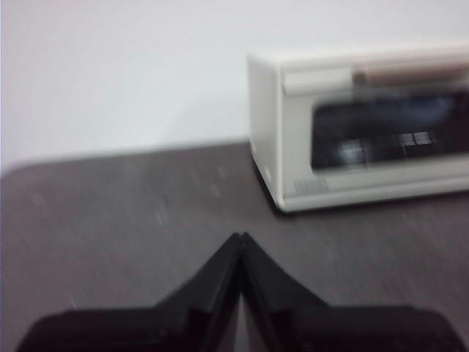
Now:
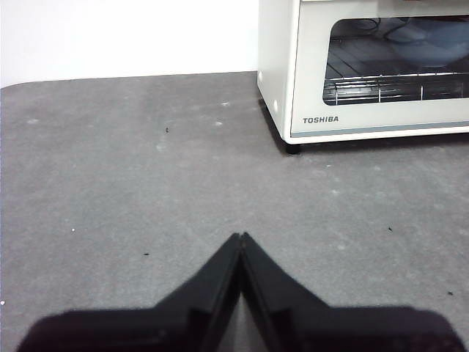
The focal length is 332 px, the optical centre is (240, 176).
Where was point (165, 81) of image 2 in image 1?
[165, 153]
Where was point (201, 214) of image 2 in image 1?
hidden
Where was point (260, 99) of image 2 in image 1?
[254, 166]
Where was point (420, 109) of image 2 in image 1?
[402, 170]
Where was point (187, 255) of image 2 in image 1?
hidden
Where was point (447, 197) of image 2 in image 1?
[439, 253]
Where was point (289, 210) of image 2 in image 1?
hidden
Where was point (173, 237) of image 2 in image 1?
hidden
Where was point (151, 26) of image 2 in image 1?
[152, 105]
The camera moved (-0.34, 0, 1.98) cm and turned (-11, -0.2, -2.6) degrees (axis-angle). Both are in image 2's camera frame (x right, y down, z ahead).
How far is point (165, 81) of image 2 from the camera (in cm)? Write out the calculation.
Match in image 1: (165, 153)
Lens distortion: small
Without the rotation = (165, 153) rotated by (11, 0.2, 2.6) degrees = (166, 84)
Parallax in y = 84 - 81 = 3 px, too small to triangulate
Estimated depth: about 66.5 cm
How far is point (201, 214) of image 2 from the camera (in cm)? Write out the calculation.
Match in image 1: hidden, so can't triangulate
Estimated depth: about 32.3 cm
